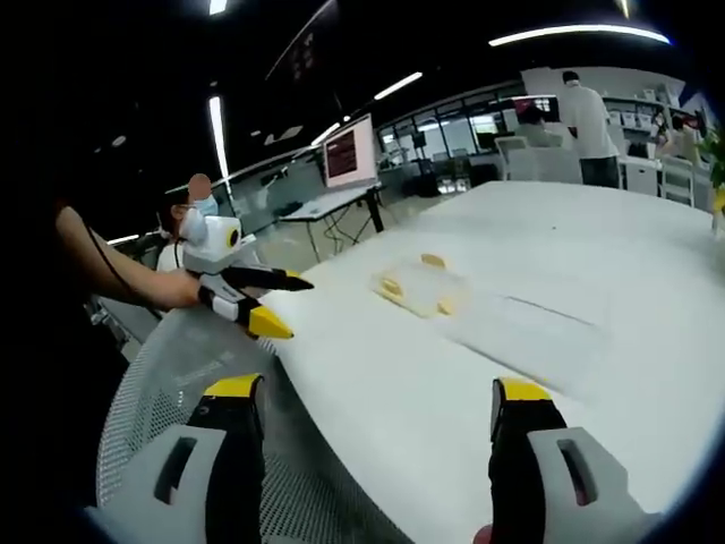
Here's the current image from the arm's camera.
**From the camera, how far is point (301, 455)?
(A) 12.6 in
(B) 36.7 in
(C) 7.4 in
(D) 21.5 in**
C

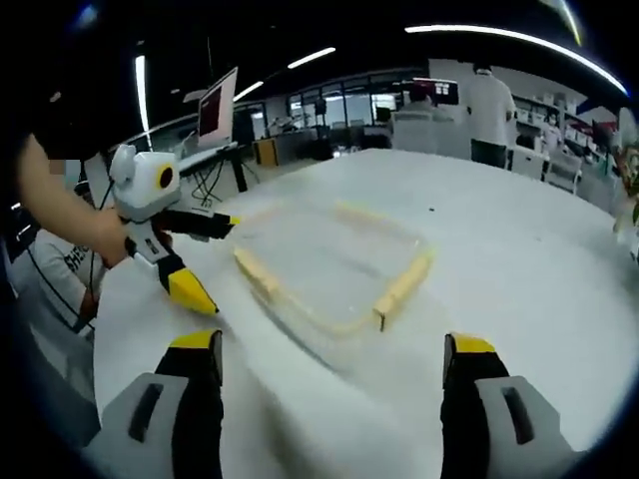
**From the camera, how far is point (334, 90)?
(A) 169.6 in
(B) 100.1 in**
A

